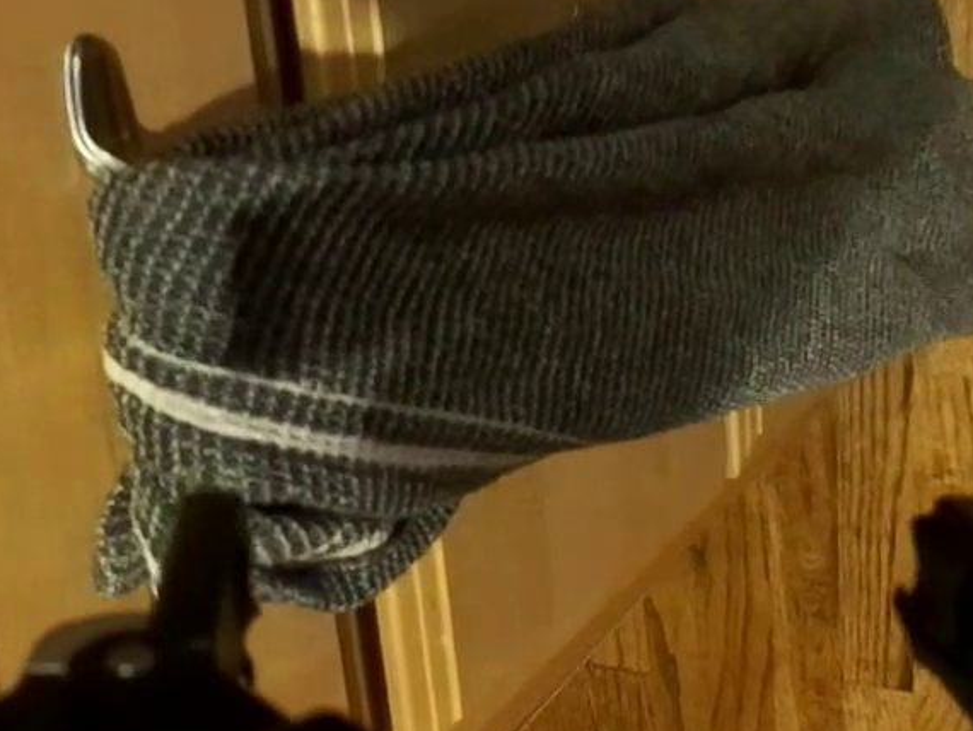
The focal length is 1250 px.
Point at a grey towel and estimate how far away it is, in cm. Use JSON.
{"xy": [477, 269], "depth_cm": 27.7}
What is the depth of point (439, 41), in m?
0.358
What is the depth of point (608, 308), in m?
0.310
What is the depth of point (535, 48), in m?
0.334
